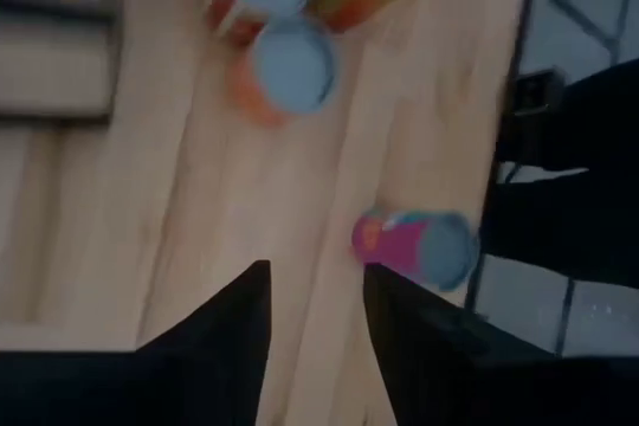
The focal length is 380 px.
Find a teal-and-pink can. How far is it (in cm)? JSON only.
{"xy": [423, 243], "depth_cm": 28.2}
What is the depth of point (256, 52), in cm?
24.5
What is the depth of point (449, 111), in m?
0.40
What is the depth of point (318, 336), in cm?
34.4
